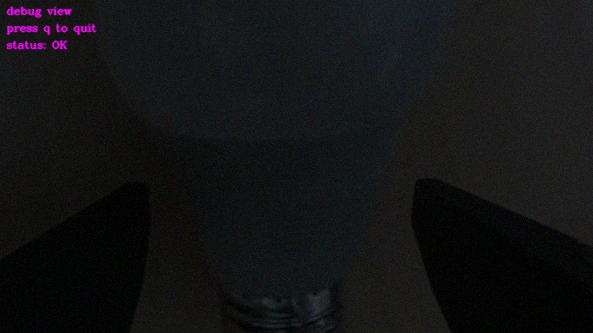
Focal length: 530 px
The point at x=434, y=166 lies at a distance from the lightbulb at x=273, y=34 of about 6.3 centimetres.
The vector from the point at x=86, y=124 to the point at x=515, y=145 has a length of 10.3 centimetres.
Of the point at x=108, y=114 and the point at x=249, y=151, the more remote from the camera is the point at x=108, y=114.
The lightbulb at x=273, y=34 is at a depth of 8.5 centimetres.
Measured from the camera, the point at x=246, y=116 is 8.6 centimetres away.
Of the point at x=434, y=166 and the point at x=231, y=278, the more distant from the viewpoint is the point at x=434, y=166.
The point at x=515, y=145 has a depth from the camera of 13.8 centimetres.
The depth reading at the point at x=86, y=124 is 10.8 centimetres.
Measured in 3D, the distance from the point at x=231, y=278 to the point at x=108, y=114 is 4.3 centimetres.
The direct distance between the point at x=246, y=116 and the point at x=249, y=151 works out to 0.6 centimetres.
